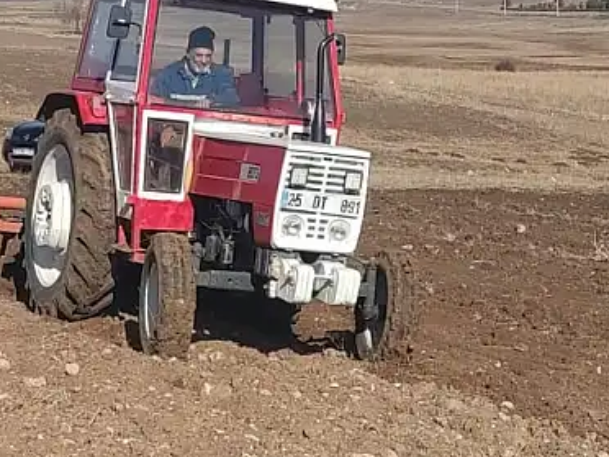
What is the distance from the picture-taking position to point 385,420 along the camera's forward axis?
7724 mm

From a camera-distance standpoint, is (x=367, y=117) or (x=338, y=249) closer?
(x=338, y=249)

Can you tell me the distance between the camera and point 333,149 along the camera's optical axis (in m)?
8.36

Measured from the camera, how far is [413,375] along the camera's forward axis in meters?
8.85

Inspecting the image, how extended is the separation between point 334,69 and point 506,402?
8.05 ft

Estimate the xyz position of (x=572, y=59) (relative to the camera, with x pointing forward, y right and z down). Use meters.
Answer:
(65.34, 10.82, -6.81)

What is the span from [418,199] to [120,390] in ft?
33.1

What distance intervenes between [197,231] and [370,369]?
1.33m

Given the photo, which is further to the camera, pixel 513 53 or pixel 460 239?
pixel 513 53

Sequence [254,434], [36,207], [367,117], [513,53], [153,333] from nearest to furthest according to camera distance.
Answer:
1. [254,434]
2. [153,333]
3. [36,207]
4. [367,117]
5. [513,53]

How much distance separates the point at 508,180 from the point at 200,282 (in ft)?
42.1

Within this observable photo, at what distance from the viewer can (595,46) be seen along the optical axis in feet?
260

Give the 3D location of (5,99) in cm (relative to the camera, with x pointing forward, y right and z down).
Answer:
(3082, -565, -245)

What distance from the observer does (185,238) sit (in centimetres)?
877

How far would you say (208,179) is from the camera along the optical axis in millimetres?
9018

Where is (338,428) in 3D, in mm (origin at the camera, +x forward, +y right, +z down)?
(7494, 154, 908)

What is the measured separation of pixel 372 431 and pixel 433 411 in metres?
0.58

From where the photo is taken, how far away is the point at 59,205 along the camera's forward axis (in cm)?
997

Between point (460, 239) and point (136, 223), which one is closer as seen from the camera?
point (136, 223)

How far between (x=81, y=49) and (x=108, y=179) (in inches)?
73.7

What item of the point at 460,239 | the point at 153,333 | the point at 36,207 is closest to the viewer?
the point at 153,333

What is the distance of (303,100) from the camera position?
9.89 meters

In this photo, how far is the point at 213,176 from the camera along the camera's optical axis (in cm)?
898
